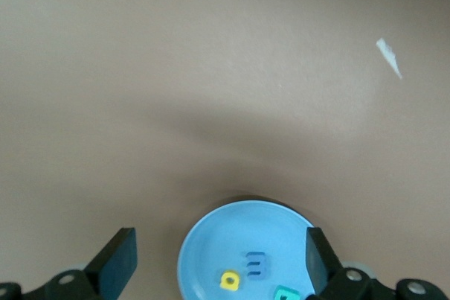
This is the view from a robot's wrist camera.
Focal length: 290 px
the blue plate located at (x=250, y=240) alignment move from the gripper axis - Right: 1 inch; down: 4 inches.
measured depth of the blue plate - 15 inches.
